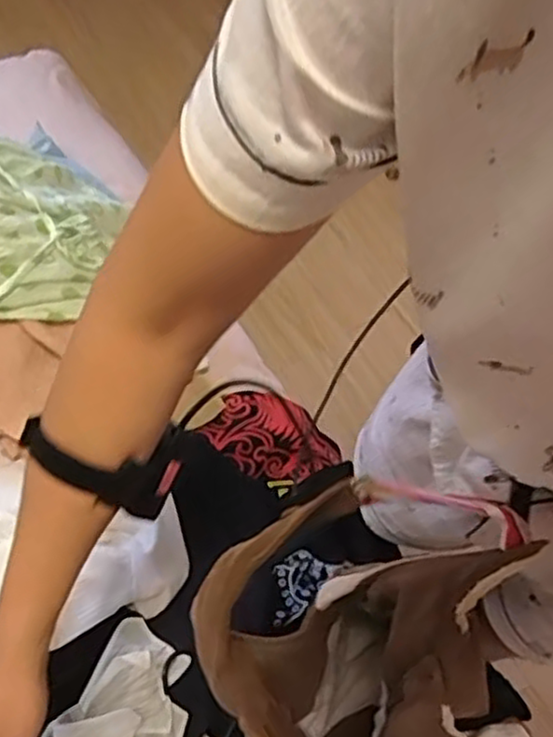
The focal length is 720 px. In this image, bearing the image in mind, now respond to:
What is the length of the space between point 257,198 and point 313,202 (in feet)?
0.078

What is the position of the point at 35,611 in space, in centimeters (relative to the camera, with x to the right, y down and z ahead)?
(-14.9, 15.1, 41.4)

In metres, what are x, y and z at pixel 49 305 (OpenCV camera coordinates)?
(-0.233, -0.060, 0.741)

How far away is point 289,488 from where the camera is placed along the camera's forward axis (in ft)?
3.022

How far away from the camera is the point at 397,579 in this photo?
1.572 feet

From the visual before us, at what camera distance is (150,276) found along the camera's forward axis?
0.370 meters

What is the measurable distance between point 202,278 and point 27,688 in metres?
0.281

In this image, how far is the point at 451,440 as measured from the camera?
562 mm

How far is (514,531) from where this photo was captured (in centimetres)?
43.7

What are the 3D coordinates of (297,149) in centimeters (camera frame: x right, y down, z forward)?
(0.6, -7.7, 29.3)

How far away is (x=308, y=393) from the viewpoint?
1294 millimetres

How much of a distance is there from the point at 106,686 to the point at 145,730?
5.8 centimetres

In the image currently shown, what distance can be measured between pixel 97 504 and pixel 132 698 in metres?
0.330

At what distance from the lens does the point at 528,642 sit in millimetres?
717

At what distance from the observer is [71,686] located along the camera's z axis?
617 mm

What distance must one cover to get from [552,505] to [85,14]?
1.858m

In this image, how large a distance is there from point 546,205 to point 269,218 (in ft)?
0.355

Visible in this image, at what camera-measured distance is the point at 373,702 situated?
2.209 feet
